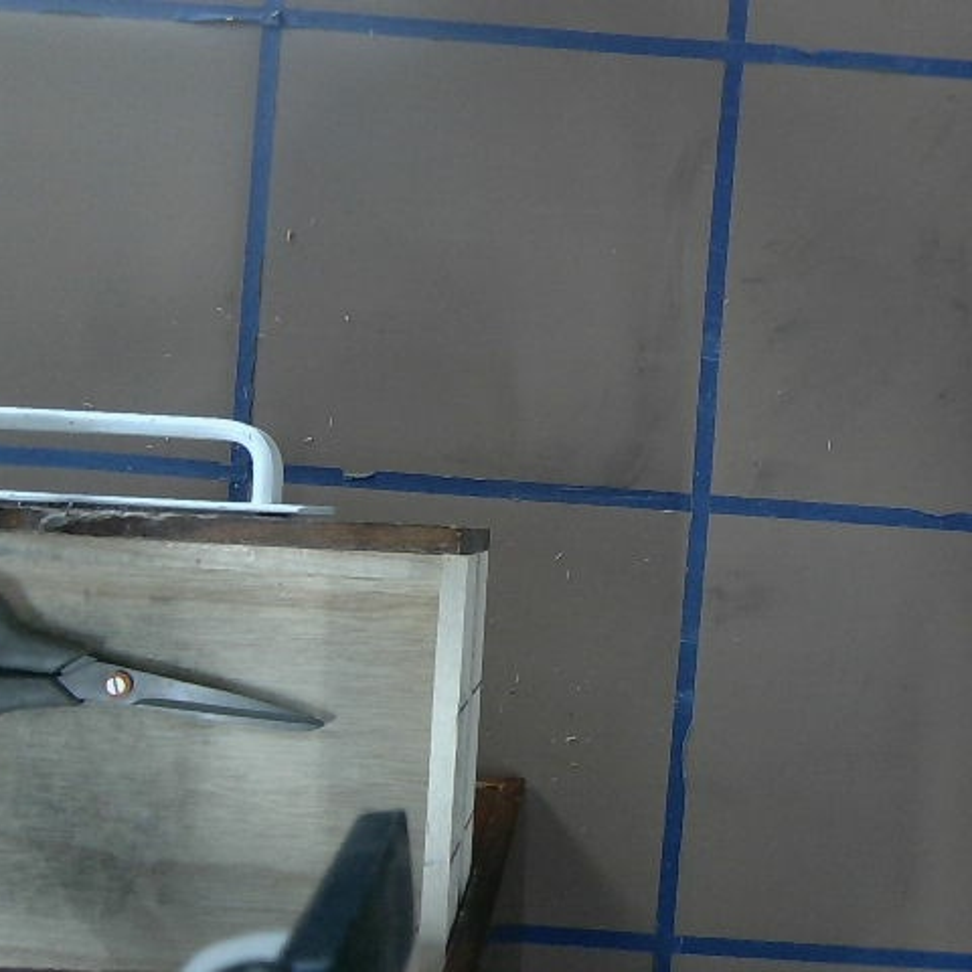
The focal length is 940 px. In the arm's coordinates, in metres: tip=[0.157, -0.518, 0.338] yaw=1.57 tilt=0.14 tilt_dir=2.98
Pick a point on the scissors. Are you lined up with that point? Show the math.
Scissors: pixel (23, 667)
Where the gripper would land: (634, 621)
Gap right in the picture ≈ -0.241 m
Gap up in the picture ≈ 0.000 m
Picture right, in the arm's axes = (cos(yaw), sin(yaw)) = (cos(1.57), sin(1.57)) = (0.001, 1.000)
Picture up, in the arm's axes = (-sin(yaw), cos(yaw)) = (-1.000, 0.001)
Move = gap right * picture right + gap up * picture up = -0.241 * (0.001, 1.000) + 0.000 * (-1.000, 0.001) = (0.000, -0.241) m
New position = tip + move = (0.157, -0.518) + (0.000, -0.241) = (0.157, -0.759) m
Distance to move = sqrt(0.000^2 + (-0.241)^2) = 0.241 m
Lined up (within 0.02 m)? 0.241 >= 0.02, so no
